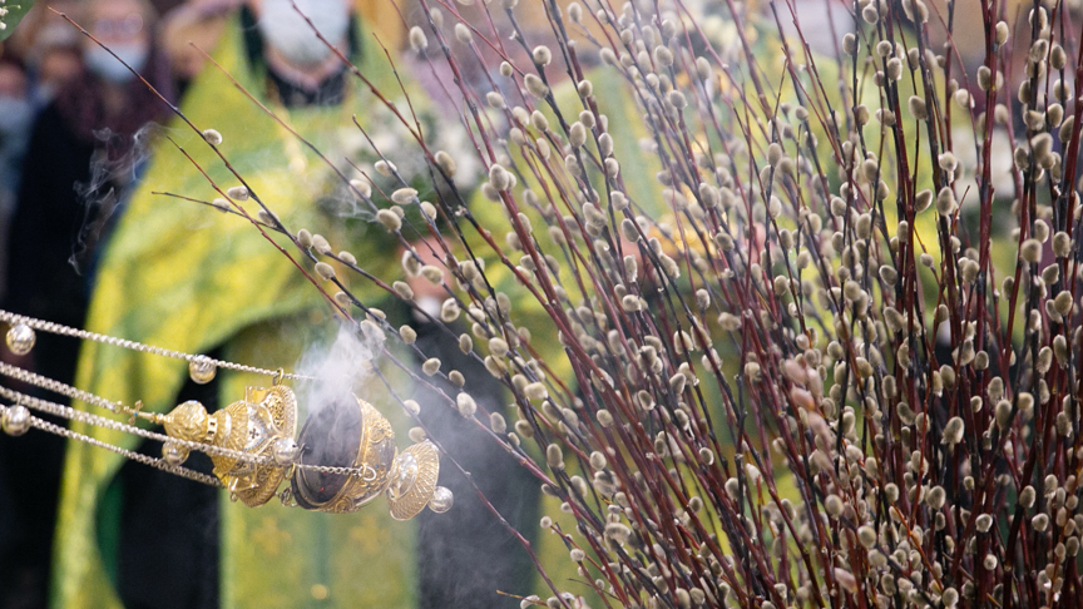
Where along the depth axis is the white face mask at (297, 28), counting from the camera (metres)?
~3.56 m.
